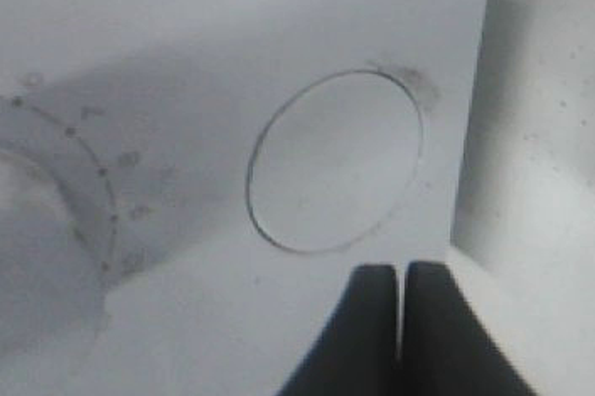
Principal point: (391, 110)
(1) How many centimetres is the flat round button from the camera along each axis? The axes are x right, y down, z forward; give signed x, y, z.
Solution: (-0.9, 0.9, 14.5)
